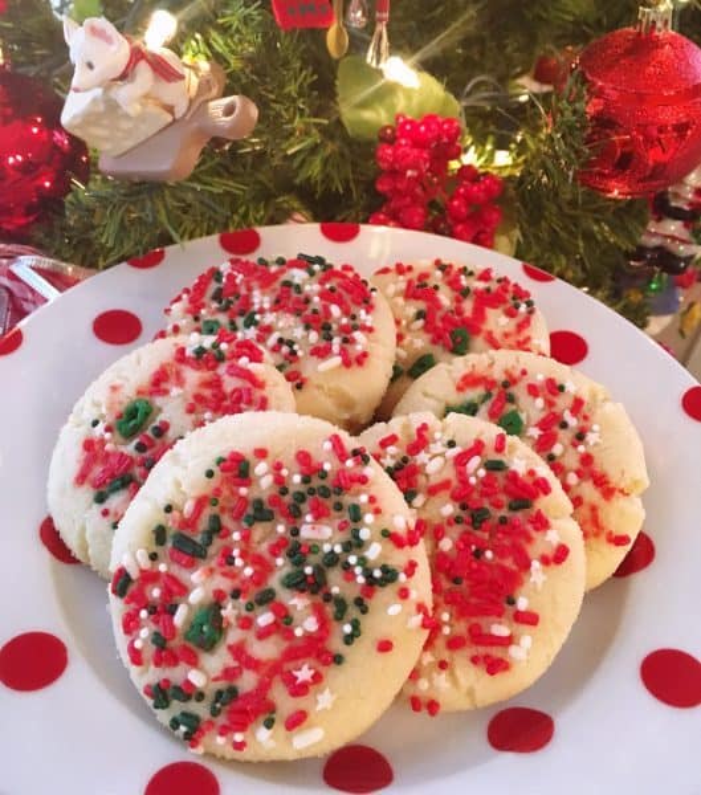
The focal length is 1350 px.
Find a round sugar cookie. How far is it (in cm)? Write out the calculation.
Location: (269, 590)
Edge pixels: (261, 415), (272, 757)
Apparent size = √((272 - 261)² + (757 - 415)²) = 342 px
Physical size ≈ 8.0 cm
Depth = focal length · physical size / apparent size = 1350 · 8.0 / 342 = 31.6 cm
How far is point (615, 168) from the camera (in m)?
0.411
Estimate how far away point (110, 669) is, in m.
0.330
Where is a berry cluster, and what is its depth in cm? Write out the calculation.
Location: (433, 182)
Edge pixels: (382, 127), (493, 243)
Apparent size = √((493 - 382)² + (243 - 127)²) = 161 px
Physical size ≈ 5.1 cm
Depth = focal length · physical size / apparent size = 1350 · 5.1 / 161 = 42.8 cm
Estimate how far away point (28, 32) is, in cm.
41.1
